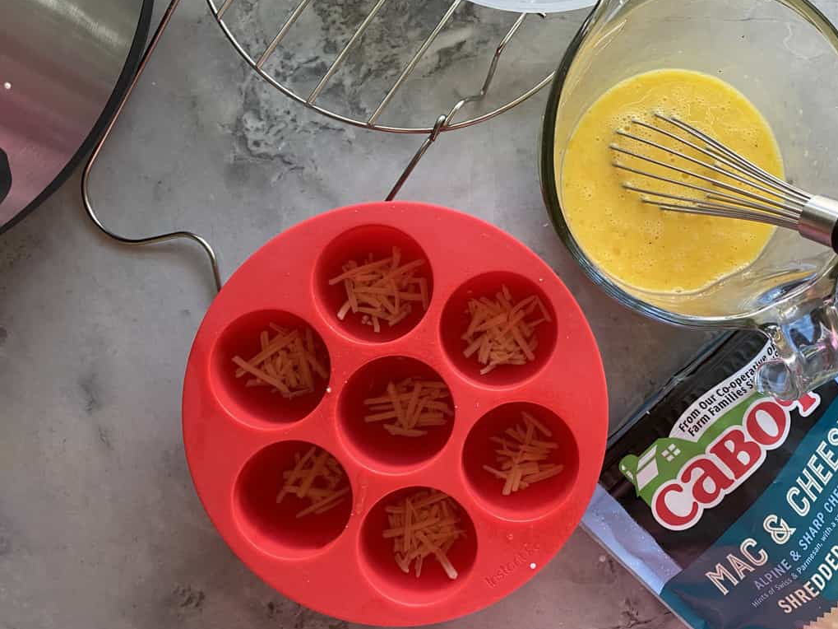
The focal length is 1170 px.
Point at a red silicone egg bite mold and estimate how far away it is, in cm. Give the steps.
Location: (372, 454)
Edge pixels: (186, 393), (603, 443)
Apparent span = sqrt((603 - 186)^2 + (443 - 393)^2) = 420 px
Physical span: about 19.5 cm
Depth = focal length * physical span / apparent span = 1170 * 19.5 / 420 = 54.3 cm
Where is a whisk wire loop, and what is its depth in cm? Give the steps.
Location: (712, 171)
Edge pixels: (612, 143), (801, 215)
Apparent span = sqrt((801 - 612)^2 + (215 - 143)^2) = 202 px
Physical span: about 9.4 cm
Depth = focal length * physical span / apparent span = 1170 * 9.4 / 202 = 54.4 cm
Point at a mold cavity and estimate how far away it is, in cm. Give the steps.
Location: (261, 391)
Edge pixels: (217, 342), (321, 396)
Apparent span = sqrt((321 - 217)^2 + (396 - 342)^2) = 117 px
Physical span: about 5.7 cm
Depth = focal length * physical span / apparent span = 1170 * 5.7 / 117 = 57.0 cm
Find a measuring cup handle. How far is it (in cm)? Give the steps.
Location: (803, 354)
Edge pixels: (770, 394), (835, 312)
Apparent span = sqrt((835 - 770)^2 + (394 - 312)^2) = 105 px
Physical span: about 4.6 cm
Depth = focal length * physical span / apparent span = 1170 * 4.6 / 105 = 51.3 cm
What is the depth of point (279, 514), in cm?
58.0
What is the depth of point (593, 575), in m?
0.62
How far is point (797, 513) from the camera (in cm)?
59.2
